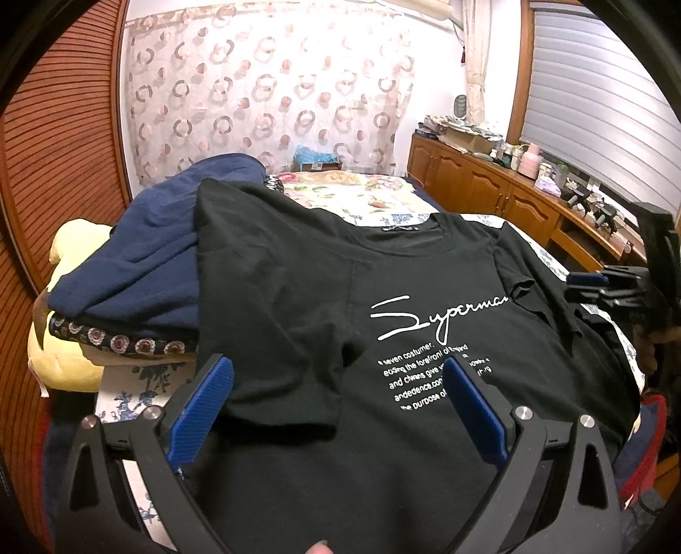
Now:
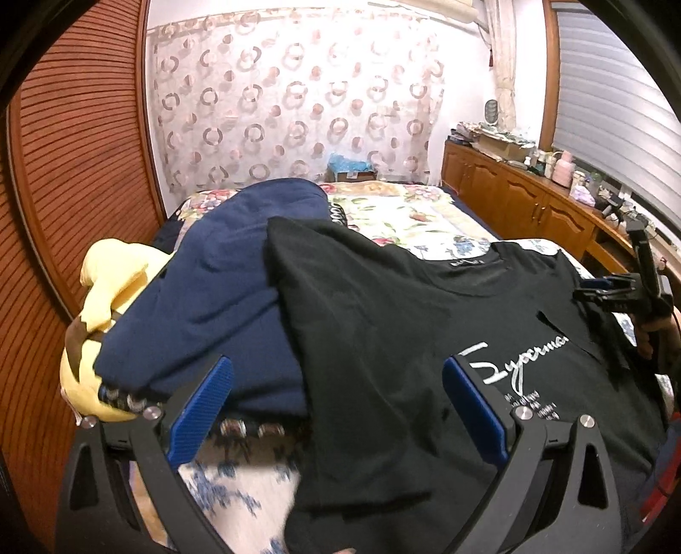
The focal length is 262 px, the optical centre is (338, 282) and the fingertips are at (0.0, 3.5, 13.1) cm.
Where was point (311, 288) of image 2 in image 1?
[222, 229]
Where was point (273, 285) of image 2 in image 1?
[195, 230]
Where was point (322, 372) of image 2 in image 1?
[217, 293]
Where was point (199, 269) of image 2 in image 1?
[142, 225]
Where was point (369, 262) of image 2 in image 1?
[291, 219]
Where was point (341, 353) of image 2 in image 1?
[239, 281]
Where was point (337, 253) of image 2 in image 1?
[255, 207]
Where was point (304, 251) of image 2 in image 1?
[224, 202]
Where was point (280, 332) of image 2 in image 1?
[192, 263]
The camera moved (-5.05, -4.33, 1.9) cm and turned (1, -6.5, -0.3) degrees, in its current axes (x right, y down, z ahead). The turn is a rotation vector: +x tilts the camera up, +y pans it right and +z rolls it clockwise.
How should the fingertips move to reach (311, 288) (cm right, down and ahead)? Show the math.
Same point in image 1: (222, 229)
Lens distortion: too large to triangulate
Depth: about 18.6 cm
Right of the camera = (x - centre x) * depth / focal length = (311 - 338) * 18.6 / 262 = -1.9 cm
Down from the camera = (y - centre y) * depth / focal length = (288 - 282) * 18.6 / 262 = 0.4 cm
Offset = (right, down, depth) - fingertips = (-1.9, 0.4, 18.6) - (0.0, 3.5, 13.1) = (-1.9, -3.1, 5.5) cm
Would closing now pinch that exact spot? no
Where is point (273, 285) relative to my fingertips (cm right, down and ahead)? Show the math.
Same point in image 1: (195, 230)
Lens distortion: too large to triangulate
Depth: about 19.0 cm
Right of the camera = (x - centre x) * depth / focal length = (273 - 338) * 19.0 / 262 = -4.7 cm
Down from the camera = (y - centre y) * depth / focal length = (285 - 282) * 19.0 / 262 = 0.2 cm
Offset = (right, down, depth) - fingertips = (-4.7, 0.2, 19.0) - (0.0, 3.5, 13.1) = (-4.7, -3.3, 5.9) cm
Would closing now pinch that exact spot? no
